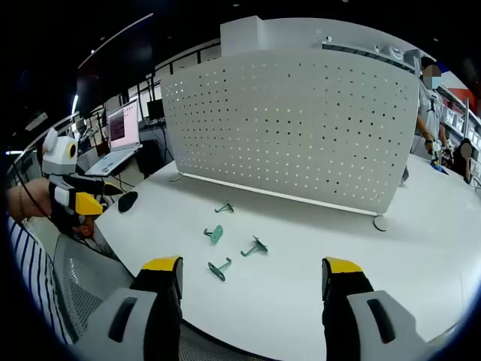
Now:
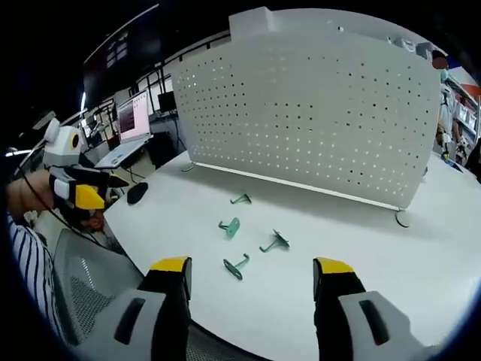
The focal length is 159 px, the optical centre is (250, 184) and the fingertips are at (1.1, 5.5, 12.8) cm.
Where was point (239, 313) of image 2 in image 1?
[223, 311]
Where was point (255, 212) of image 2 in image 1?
[237, 220]
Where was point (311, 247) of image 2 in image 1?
[289, 252]
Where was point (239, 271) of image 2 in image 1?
[222, 273]
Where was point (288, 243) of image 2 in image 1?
[266, 248]
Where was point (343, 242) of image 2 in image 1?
[319, 247]
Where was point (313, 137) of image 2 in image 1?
[291, 150]
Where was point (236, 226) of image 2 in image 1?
[220, 233]
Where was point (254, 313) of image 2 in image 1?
[237, 311]
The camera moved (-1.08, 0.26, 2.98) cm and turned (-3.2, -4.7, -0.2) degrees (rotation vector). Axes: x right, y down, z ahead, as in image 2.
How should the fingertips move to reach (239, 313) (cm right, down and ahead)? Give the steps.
In image 1: (223, 311)
Lens distortion: large, but it has little effect on this depth
Without the rotation = (223, 311) rotated by (3.2, 4.7, 0.2) degrees = (237, 296)
Shift in y = 296 - 313 = -17 px
Pixels from centre = 296 - 184 = 112 px
Depth = (focal length · move down - pixels from centre · move ahead) / shift = (159 · 0.26 - 112 · 2.98) / (-17) = (41.34 - 333.76) / (-17) = -292.42 / (-17) = 17.2 cm
Right of the camera ≈ -1.5 cm
Down from the camera ≈ 18.6 cm
From the fingertips = (right, down, depth) - fingertips = (-1.5, 18.6, 17.2) - (1.1, 5.5, 12.8) = (-2.6, 13.1, 4.4) cm
Between the fingers? no
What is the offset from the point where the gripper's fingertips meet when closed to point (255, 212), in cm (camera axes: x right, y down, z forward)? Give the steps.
In image 1: (237, 220)
Lens distortion: small
Without the rotation = (237, 220) rotated by (3.2, 4.7, 0.2) degrees = (250, 211)
Shift in x = 250 - 255 = -5 px, too small to triangulate
Depth by eye ≈ 34.4 cm
Right of the camera = (x - centre x) · depth / focal length = (255 - 250) · 34.4 / 159 = 1.1 cm
Down from the camera = (y - centre y) · depth / focal length = (212 - 184) · 34.4 / 159 = 6.1 cm
From the fingertips = (right, down, depth) - fingertips = (1.1, 6.1, 34.4) - (1.1, 5.5, 12.8) = (0.0, 0.6, 21.6) cm
Between the fingers? no
